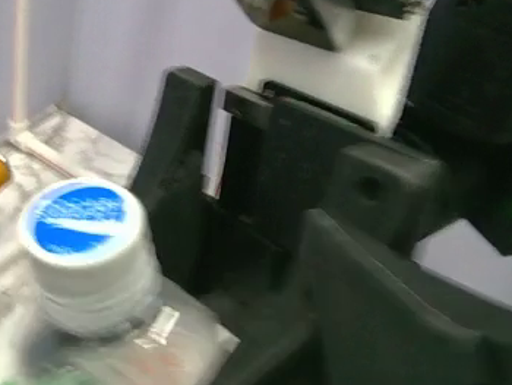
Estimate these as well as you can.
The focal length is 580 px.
<question>With a dark bar growing down from the image's top, would the bottle seen at (120, 353) stay uncovered longer than the cap seen at (85, 240)?
Options: yes | no</question>
<answer>yes</answer>
<question>In a Cartesian frame with y pointing up over the image, would subtracting the y of the cap seen at (85, 240) from the y of the bottle seen at (120, 353) give a positive or negative number?
Options: positive | negative</question>
<answer>negative</answer>
<question>To move the cap seen at (85, 240) toward the middle of the image, do I slide it right or left?
Options: left | right</question>
<answer>right</answer>
<question>Measuring x from the photo's centre, increasing to the right, is the bottle seen at (120, 353)'s horizontal error positive or negative?
Options: positive | negative</question>
<answer>negative</answer>
<question>Splitting the image down the middle, would the right piece hold more or less of the bottle seen at (120, 353) than the left piece?
Options: less | more</question>
<answer>less</answer>
